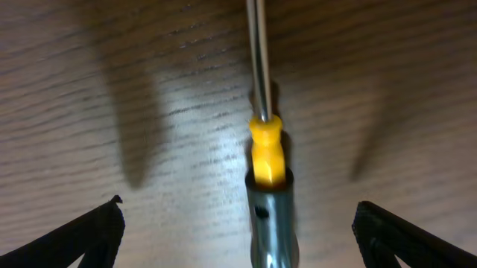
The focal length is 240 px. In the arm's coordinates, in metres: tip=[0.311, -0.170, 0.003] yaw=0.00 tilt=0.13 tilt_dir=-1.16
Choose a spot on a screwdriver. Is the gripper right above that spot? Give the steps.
Screwdriver: at (269, 177)
Going straight down, the gripper lands at: (234, 191)
Offset right in the picture: about 0.012 m
Offset up in the picture: about 0.021 m
Picture right, in the arm's axes = (cos(yaw), sin(yaw)) = (cos(0.00), sin(0.00)) = (1.000, 0.000)
Picture up, in the arm's axes = (-sin(yaw), cos(yaw)) = (0.000, 1.000)
Move = offset right * picture right + offset up * picture up = 0.012 * (1.000, 0.000) + 0.021 * (0.000, 1.000) = (0.012, 0.021) m
New position = tip + move = (0.311, -0.170) + (0.012, 0.021) = (0.323, -0.149) m
Length of the move = sqrt(0.012^2 + 0.021^2) = 0.024 m
Lined up (within 0.02 m)? 0.024 >= 0.02, so no
